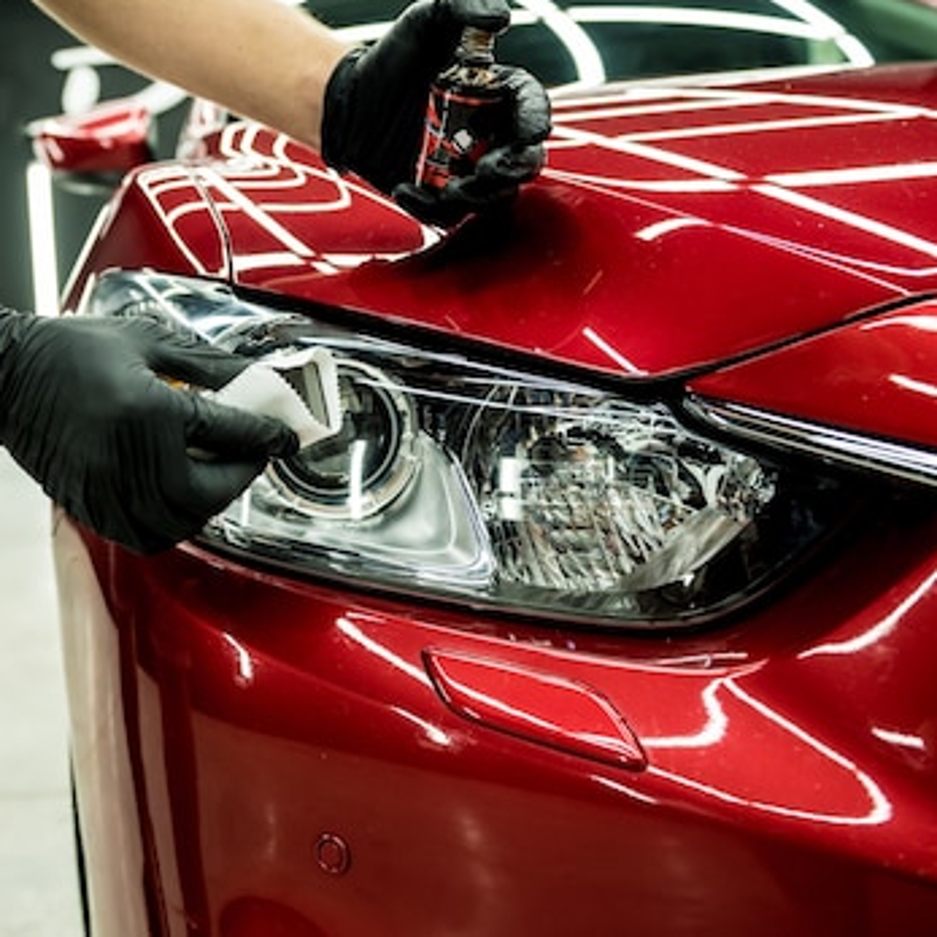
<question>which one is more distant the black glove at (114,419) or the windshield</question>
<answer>The windshield sits farther back.</answer>
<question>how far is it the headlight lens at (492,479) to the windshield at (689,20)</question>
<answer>Looks like 1.5 m.</answer>
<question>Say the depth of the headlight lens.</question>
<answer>Around 1.3 m.</answer>
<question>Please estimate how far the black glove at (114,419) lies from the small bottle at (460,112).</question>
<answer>approx 0.4 m</answer>
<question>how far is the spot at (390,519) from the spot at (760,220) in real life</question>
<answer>It comes to 0.3 m.</answer>
